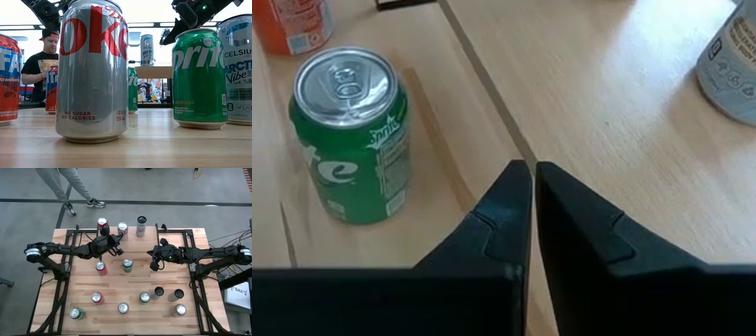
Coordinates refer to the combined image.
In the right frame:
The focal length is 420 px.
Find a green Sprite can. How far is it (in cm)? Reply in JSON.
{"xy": [351, 134], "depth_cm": 21.0}
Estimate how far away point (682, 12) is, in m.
0.27
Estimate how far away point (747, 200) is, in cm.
19.2
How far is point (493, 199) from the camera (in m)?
0.08
